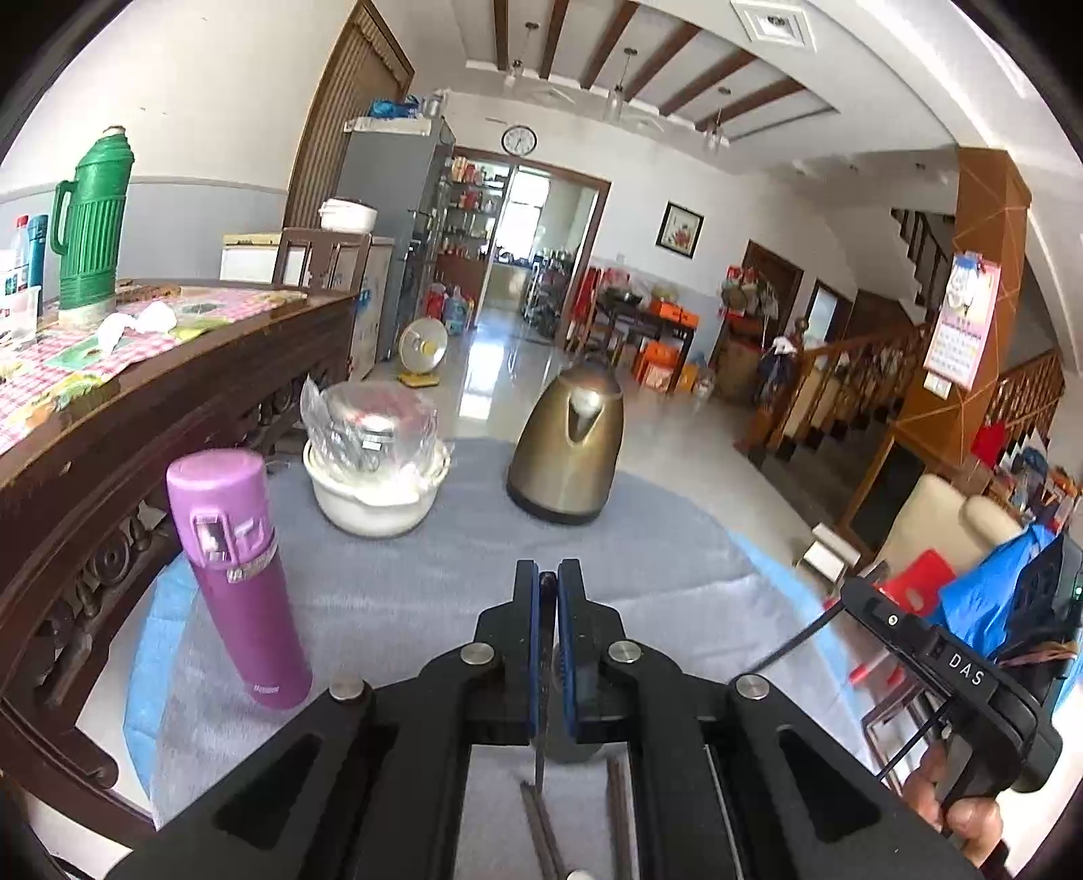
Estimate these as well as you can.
Q: Suppose the image is rotated so its right edge becomes the top edge. Would the purple bottle at [216, 487] be above or below the gold kettle at [562, 468]?
A: below B: above
A: A
Q: If the image were flipped so that up becomes down, which side of the gold kettle at [562, 468] would the purple bottle at [216, 487] be on, right or left?
A: left B: right
A: A
